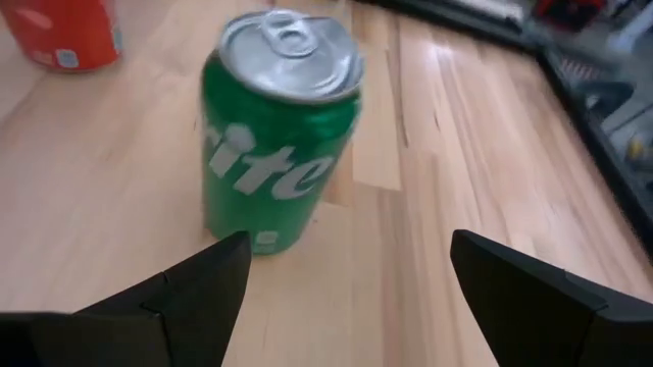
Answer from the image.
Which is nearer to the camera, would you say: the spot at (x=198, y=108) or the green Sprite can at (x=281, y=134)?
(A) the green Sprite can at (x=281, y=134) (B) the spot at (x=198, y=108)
A
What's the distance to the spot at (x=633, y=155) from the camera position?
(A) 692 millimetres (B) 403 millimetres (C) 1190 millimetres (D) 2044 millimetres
B
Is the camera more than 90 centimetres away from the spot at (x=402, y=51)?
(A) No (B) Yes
A
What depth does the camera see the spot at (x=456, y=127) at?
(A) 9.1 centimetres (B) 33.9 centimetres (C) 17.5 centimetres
B
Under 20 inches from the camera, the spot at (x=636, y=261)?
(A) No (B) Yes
B
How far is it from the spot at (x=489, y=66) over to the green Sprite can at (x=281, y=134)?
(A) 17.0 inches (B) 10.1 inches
A
